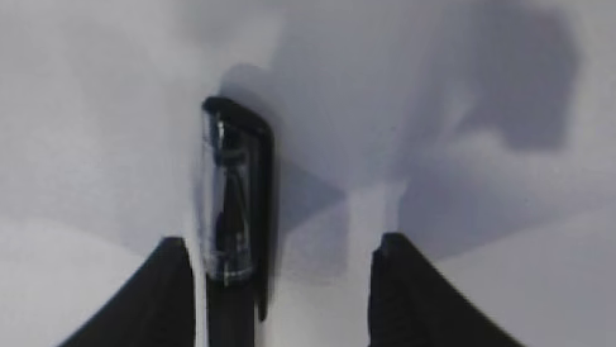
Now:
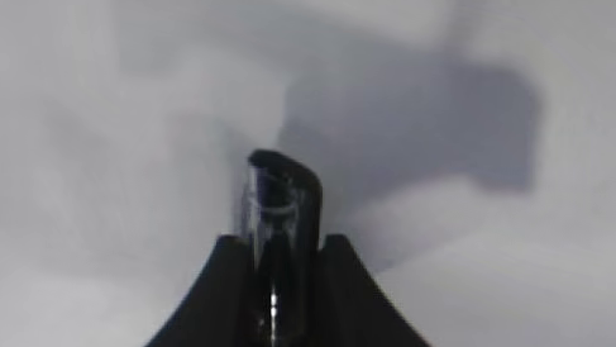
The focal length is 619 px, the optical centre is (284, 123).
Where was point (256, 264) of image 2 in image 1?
on the gripper
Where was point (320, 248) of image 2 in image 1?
on the gripper
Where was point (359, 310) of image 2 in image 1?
on the gripper
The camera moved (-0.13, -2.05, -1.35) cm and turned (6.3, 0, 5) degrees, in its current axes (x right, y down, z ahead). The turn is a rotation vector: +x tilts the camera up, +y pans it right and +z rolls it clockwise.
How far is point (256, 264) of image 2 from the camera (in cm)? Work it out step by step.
Same point in image 1: it moves with the camera, so can't triangulate
Estimated depth: about 10.8 cm
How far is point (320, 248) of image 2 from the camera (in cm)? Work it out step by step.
Same point in image 1: it moves with the camera, so can't triangulate
Estimated depth: about 10.9 cm
